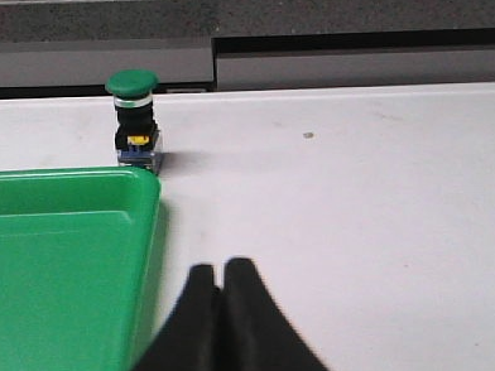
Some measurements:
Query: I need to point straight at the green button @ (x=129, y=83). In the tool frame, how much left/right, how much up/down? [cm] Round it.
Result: Left: 7 centimetres; down: 5 centimetres.
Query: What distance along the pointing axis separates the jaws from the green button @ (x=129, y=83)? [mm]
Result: About 337 millimetres.
